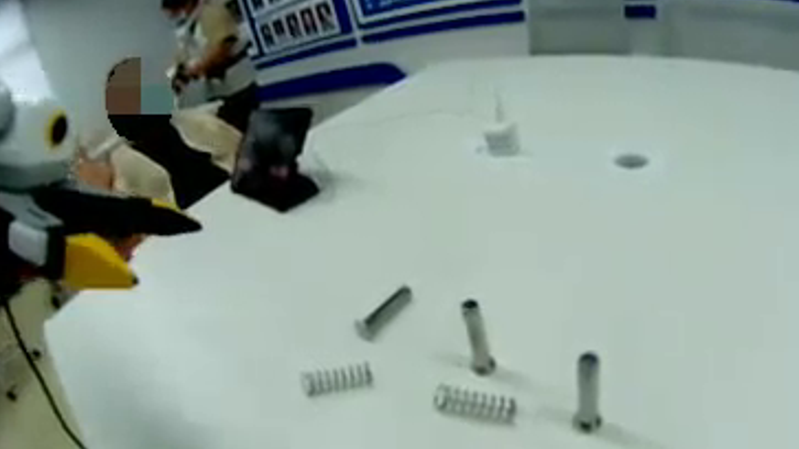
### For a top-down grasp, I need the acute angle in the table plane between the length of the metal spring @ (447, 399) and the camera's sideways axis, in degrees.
27 degrees

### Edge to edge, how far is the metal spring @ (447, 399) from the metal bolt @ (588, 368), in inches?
1.5 inches

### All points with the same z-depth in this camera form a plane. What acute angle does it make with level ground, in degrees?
62 degrees

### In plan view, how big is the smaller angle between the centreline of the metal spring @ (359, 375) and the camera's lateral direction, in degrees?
1 degree

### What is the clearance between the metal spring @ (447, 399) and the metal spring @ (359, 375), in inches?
2.1 inches

